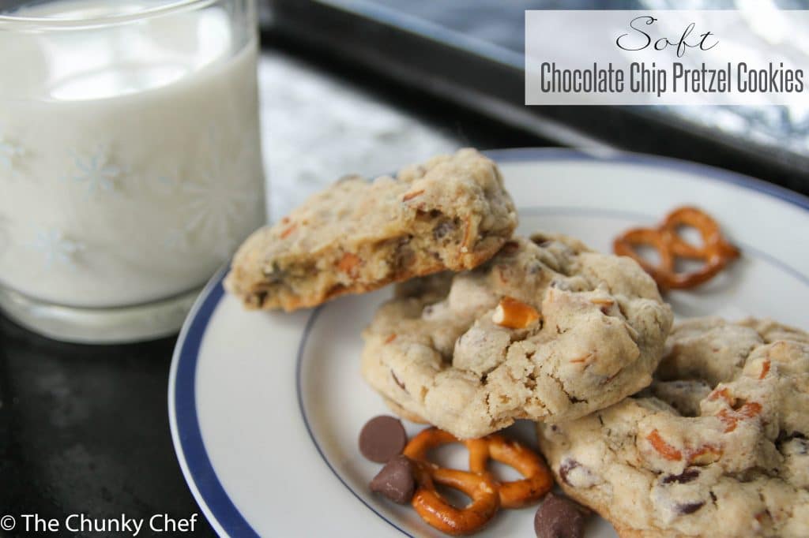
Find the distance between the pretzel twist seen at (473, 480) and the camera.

28.6 cm

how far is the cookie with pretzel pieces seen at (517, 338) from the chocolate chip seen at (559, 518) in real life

4.2 cm

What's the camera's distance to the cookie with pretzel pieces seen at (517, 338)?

28.2 cm

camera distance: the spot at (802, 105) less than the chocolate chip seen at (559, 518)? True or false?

False

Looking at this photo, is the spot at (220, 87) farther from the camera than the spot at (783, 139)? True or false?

False

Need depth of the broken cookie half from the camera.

29.2 cm

